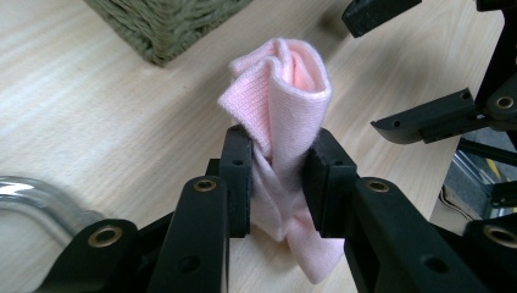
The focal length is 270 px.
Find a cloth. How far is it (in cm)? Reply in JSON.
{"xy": [274, 99], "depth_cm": 8.5}
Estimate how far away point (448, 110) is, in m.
0.11
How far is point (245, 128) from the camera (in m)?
0.10
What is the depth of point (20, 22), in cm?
11.7
